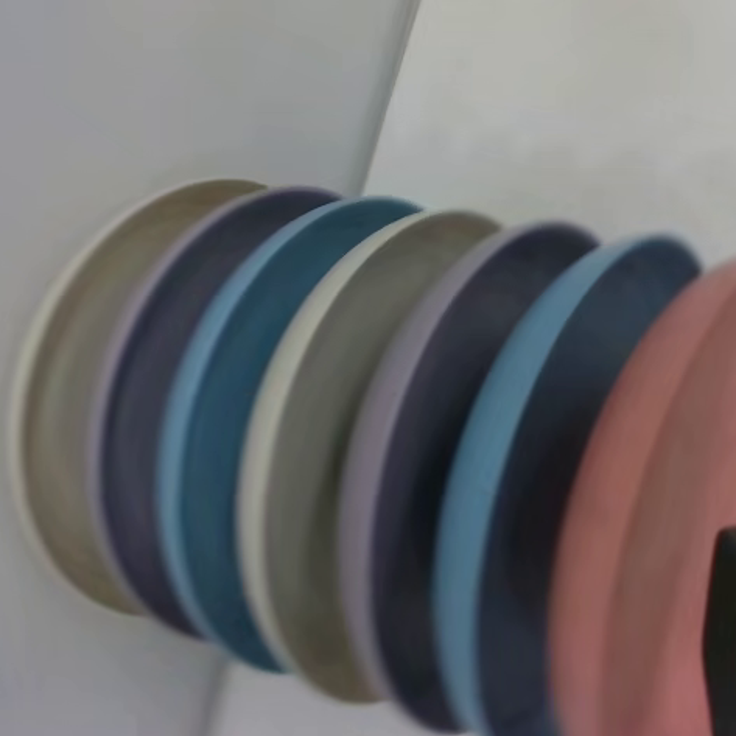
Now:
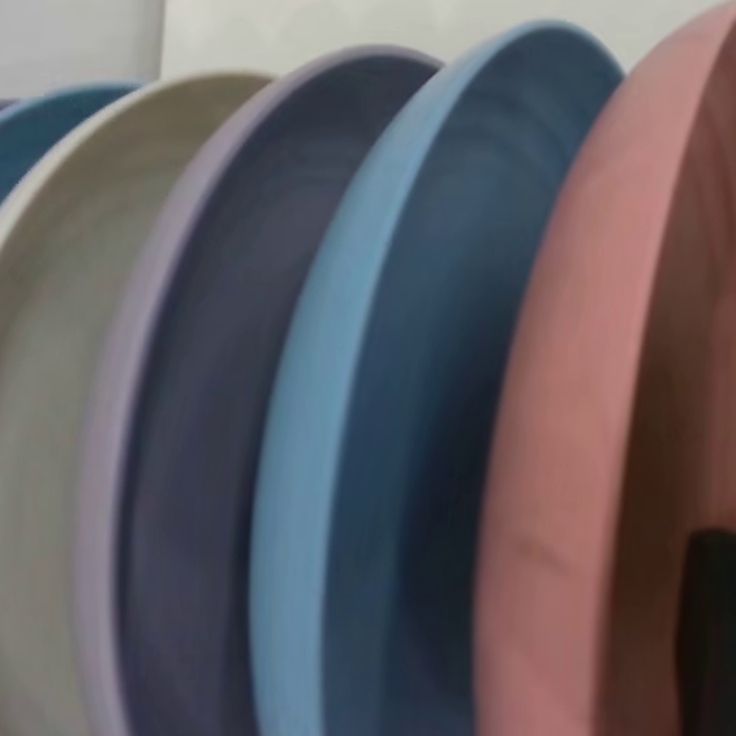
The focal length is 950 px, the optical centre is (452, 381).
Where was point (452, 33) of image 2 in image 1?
[581, 193]
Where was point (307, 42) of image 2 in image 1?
[476, 172]
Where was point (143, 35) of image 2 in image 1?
[360, 137]
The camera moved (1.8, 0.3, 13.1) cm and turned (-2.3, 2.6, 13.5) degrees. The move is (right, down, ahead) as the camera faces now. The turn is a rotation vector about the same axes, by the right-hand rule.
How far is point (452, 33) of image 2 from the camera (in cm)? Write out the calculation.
Same point in image 1: (581, 193)
Lens distortion: small
With the camera's turn undone = (581, 193) rotated by (2.3, -2.6, -13.5) degrees = (487, 134)
Disparity in y = 134 − 33 = 101 px
Pixels from centre = 134 − 381 = -247 px
Depth = (focal length × move down − pixels from centre × move ahead) ÷ disparity = (950 × 0.3 − (-247) × 13.1) ÷ 101 = (285 − (-3235.7)) ÷ 101 = 3520.7 ÷ 101 = 34.9 cm
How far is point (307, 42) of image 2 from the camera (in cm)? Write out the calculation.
Same point in image 1: (476, 172)
Lens distortion: small
With the camera's turn undone = (476, 172) rotated by (2.3, -2.6, -13.5) degrees = (379, 137)
Disparity in y = 137 − 42 = 95 px
Pixels from centre = 137 − 381 = -244 px
Depth = (focal length × move down − pixels from centre × move ahead) ÷ disparity = (950 × 0.3 − (-244) × 13.1) ÷ 95 = (285 − (-3196.4)) ÷ 95 = 3481.4 ÷ 95 = 36.6 cm
